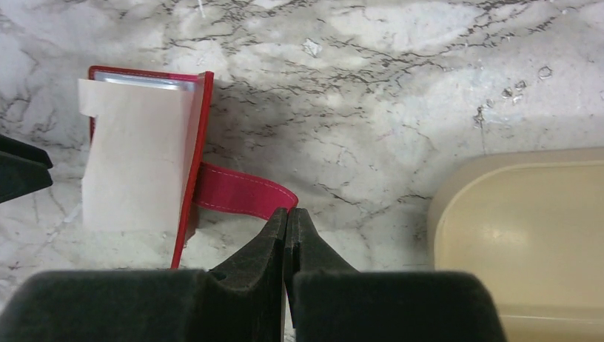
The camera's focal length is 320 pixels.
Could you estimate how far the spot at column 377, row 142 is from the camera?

185 mm.

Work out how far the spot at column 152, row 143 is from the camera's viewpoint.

192 mm.

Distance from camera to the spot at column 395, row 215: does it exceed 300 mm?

No.

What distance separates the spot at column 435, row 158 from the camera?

178 mm.

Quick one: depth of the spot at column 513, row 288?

178 mm.

